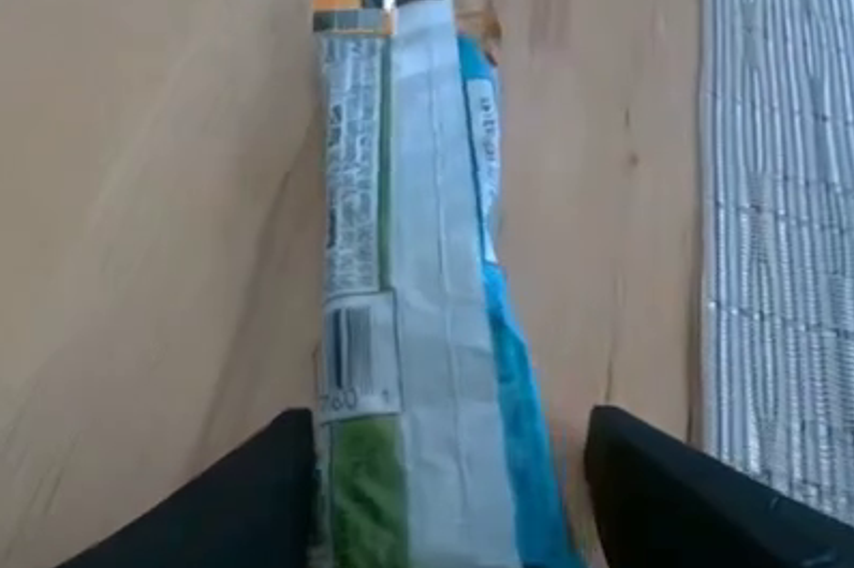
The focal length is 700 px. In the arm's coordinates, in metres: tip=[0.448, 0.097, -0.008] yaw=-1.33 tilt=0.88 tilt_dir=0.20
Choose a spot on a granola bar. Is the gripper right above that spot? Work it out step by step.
Granola bar: at (417, 361)
Spot straight below the gripper: (454, 437)
Error right in the image ≈ -0.008 m
Error up in the image ≈ 0.003 m
Image right, in the arm's axes = (cos(yaw), sin(yaw)) = (cos(-1.33), sin(-1.33)) = (0.238, -0.971)
Image up, in the arm's axes = (-sin(yaw), cos(yaw)) = (0.971, 0.238)
Move = error right * image right + error up * image up = -0.008 * (0.238, -0.971) + 0.003 * (0.971, 0.238) = (0.001, 0.008) m
Goal = tip + move = (0.448, 0.097) + (0.001, 0.008) = (0.449, 0.105) m
Distance to move = sqrt(0.001^2 + 0.008^2) = 0.008 m
Lined up (within 0.02 m)? 0.008 < 0.02, so yes
